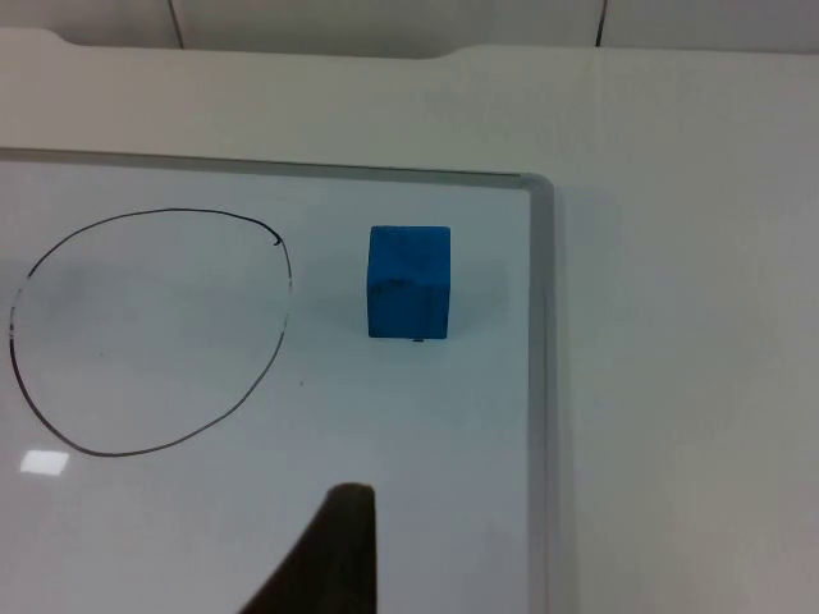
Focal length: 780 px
The span of the blue cube along its longest direction is 6.9 centimetres.
To grasp the blue cube, the gripper must open about 4.8 centimetres.
